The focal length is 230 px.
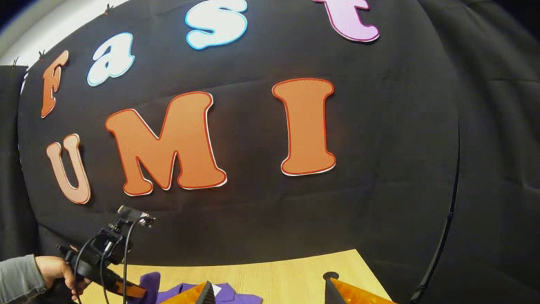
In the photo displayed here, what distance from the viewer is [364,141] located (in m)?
0.610

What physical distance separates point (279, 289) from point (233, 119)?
593 millimetres

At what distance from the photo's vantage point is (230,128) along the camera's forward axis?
581 millimetres

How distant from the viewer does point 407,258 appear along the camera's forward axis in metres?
0.694

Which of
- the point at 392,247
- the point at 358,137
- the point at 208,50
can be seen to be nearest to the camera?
the point at 208,50

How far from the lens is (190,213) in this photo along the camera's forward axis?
64.8cm

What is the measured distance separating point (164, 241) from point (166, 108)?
52.5 centimetres

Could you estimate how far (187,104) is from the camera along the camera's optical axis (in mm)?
557

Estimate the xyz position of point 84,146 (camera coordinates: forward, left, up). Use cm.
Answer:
(57.3, 63.5, 6.1)

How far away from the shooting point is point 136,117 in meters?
0.557

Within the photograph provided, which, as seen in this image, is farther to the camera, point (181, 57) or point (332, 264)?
point (332, 264)

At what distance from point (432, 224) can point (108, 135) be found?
1221mm

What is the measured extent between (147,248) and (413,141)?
40.89 inches

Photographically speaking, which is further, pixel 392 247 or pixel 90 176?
pixel 392 247

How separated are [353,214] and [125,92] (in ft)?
2.786

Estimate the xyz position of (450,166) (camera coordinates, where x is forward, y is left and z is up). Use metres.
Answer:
(0.609, -0.654, -0.018)

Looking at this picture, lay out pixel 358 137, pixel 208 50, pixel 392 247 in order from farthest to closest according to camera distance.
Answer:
pixel 392 247 → pixel 358 137 → pixel 208 50

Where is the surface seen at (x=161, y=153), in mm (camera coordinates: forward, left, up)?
(582, 306, 4)

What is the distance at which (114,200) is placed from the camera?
2.034 ft

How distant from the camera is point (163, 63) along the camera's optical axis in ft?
1.765

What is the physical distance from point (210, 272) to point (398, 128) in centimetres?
86.6

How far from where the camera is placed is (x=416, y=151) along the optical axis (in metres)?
0.614
